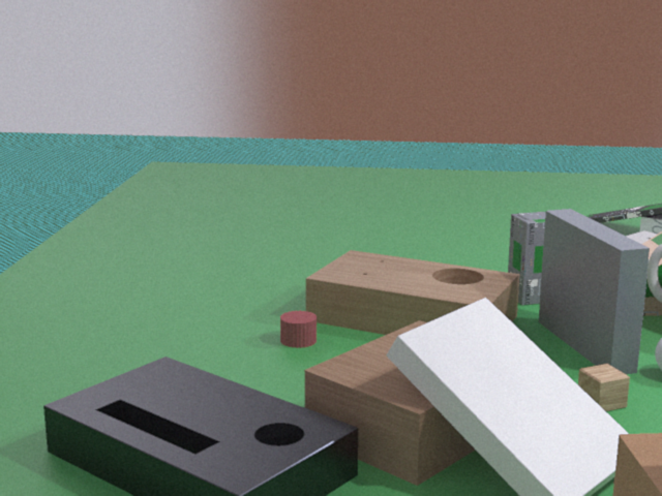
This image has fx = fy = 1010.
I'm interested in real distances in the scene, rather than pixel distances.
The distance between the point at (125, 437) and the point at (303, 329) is 27 cm.
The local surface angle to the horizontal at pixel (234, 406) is 0°.
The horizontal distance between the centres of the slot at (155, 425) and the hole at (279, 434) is 9 cm.
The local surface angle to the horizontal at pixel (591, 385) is 90°.
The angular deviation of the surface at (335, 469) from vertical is 0°.
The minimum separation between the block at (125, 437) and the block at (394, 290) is 21 cm.
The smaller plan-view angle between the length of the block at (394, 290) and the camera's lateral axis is 26°.
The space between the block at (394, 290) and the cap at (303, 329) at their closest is 3 cm.
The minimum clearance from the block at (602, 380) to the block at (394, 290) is 12 cm.
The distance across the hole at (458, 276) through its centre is 5 cm.
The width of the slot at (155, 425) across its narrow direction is 2 cm.
